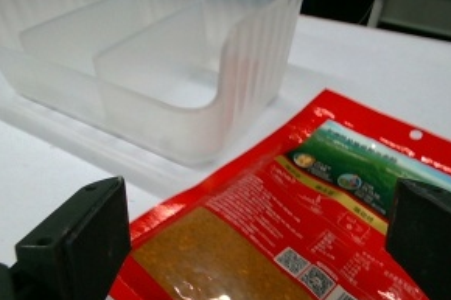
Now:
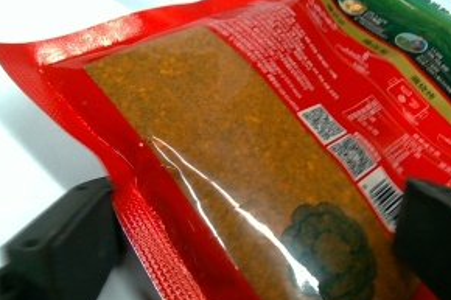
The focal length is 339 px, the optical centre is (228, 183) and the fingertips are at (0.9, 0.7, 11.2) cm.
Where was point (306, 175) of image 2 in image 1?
out of view
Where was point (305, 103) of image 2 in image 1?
[278, 249]
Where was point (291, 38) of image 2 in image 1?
[262, 201]
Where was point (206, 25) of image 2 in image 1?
[204, 205]
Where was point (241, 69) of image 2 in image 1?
[231, 235]
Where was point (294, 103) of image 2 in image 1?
[270, 252]
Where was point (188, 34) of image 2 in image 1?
[193, 216]
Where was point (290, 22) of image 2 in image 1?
[259, 189]
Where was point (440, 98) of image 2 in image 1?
[378, 220]
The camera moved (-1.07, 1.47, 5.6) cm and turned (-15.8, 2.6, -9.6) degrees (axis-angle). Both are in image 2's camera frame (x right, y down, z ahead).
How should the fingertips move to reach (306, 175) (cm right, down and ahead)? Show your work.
Match in image 1: out of view, so can't triangulate
Depth: about 10.5 cm
Right of the camera = (x - centre x) * depth / focal length = (306 - 228) * 10.5 / 339 = 2.4 cm
Down from the camera = (y - centre y) * depth / focal length = (175 - 183) * 10.5 / 339 = -0.2 cm
From the fingertips = (right, down, depth) - fingertips = (2.4, -0.2, 10.5) - (0.9, 0.7, 11.2) = (1.5, -0.9, -0.7) cm
Is that point where the fingertips would close? maybe
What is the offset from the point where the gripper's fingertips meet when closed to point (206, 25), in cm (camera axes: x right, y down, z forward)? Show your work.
Match in image 1: (204, 205)
Lens distortion: small
Without the rotation = (204, 205) rotated by (15.8, -2.6, 9.6) degrees = (192, 105)
Shift in y = 105 - 25 = 80 px
Pixels from centre = 105 - 183 = -78 px
Depth = (focal length * move down - pixels from centre * move ahead) / shift = (339 * 1.47 - (-78) * 5.6) / 80 = (498.33 - (-436.8)) / 80 = 935.13 / 80 = 11.7 cm
Right of the camera = (x - centre x) * depth / focal length = (206 - 228) * 11.7 / 339 = -0.8 cm
Down from the camera = (y - centre y) * depth / focal length = (25 - 183) * 11.7 / 339 = -5.5 cm
From the fingertips = (right, down, depth) - fingertips = (-0.8, -5.5, 11.7) - (0.9, 0.7, 11.2) = (-1.7, -6.2, 0.5) cm
Is that point where the fingertips would close? no
